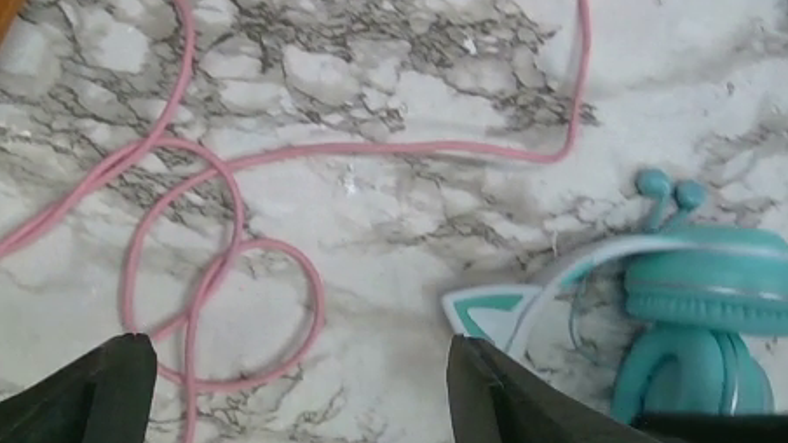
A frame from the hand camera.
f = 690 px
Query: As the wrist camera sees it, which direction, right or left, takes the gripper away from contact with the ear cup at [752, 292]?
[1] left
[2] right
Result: [1]
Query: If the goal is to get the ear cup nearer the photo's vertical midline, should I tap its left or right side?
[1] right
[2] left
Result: [1]
